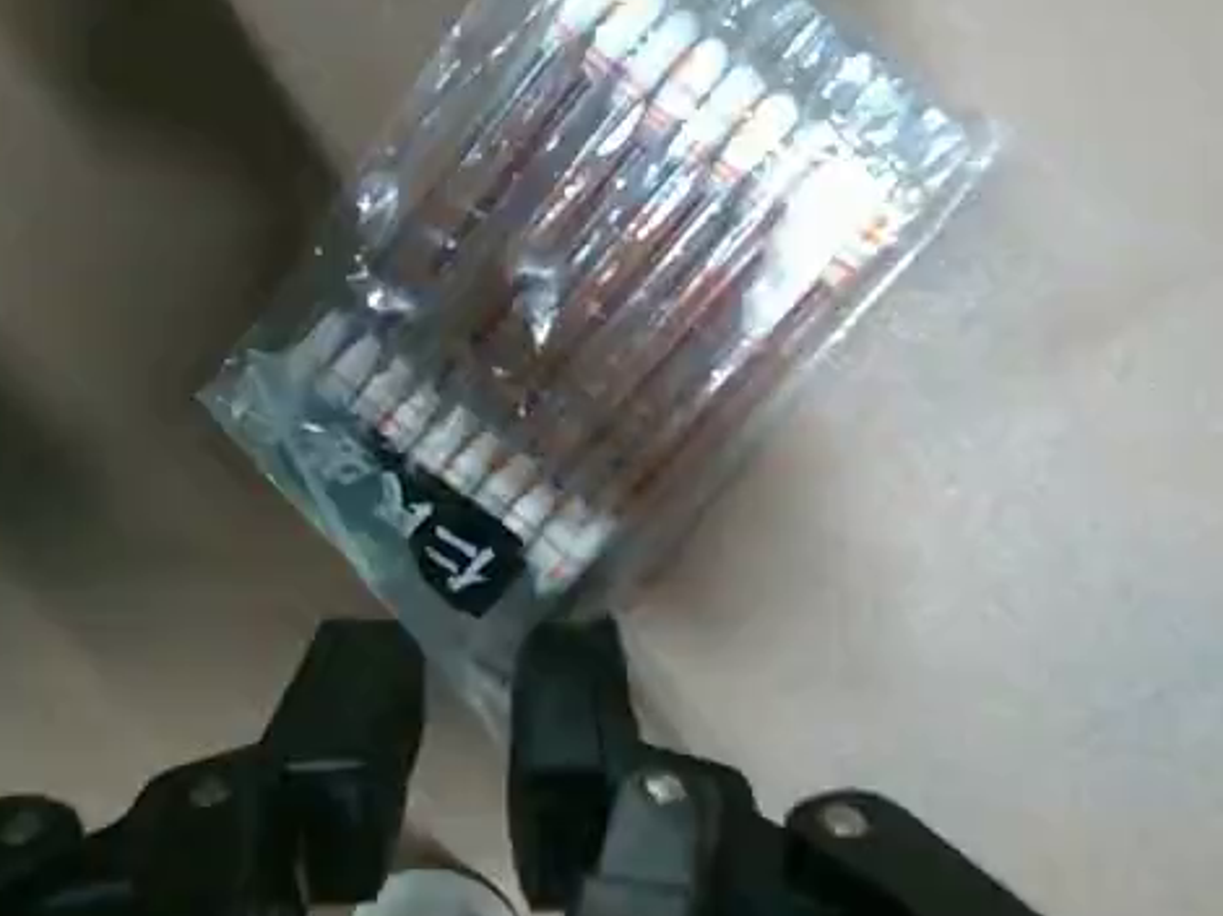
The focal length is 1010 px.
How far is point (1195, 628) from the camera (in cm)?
15.8
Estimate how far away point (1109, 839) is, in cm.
16.9
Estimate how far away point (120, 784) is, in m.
0.186
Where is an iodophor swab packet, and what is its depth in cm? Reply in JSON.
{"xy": [599, 271], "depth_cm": 15.4}
